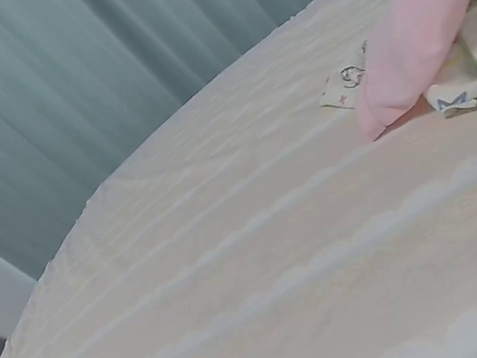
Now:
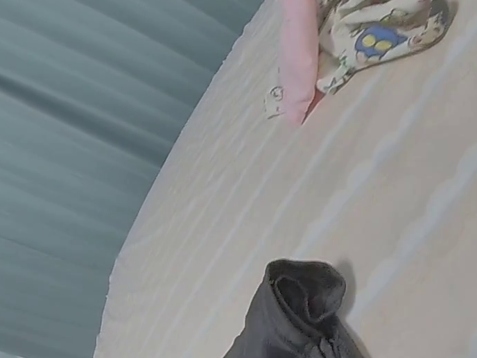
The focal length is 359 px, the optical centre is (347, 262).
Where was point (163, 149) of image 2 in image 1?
[193, 88]
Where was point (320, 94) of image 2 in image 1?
[426, 107]
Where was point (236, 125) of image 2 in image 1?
[277, 96]
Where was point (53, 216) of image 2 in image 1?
[58, 114]
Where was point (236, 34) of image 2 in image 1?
out of view
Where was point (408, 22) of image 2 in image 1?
out of view
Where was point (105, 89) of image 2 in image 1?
[158, 3]
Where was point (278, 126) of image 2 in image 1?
[334, 125]
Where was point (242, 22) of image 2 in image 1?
out of view
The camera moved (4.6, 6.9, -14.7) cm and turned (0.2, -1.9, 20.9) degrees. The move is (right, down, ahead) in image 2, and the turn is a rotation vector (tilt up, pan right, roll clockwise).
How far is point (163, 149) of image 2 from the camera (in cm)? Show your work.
Same point in image 1: (193, 88)
Lens distortion: too large to triangulate
Depth by eye ≈ 151.3 cm
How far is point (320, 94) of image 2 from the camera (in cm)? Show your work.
Same point in image 1: (426, 107)
Lens distortion: too large to triangulate
Depth by eye ≈ 35.9 cm
